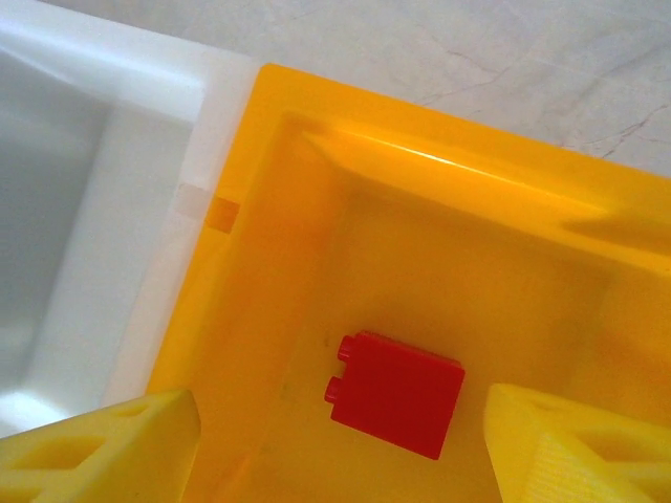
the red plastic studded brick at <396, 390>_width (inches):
1.5
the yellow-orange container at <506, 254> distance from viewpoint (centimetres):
14.9
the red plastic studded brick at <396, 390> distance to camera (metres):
0.140
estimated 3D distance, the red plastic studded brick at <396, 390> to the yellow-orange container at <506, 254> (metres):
0.063
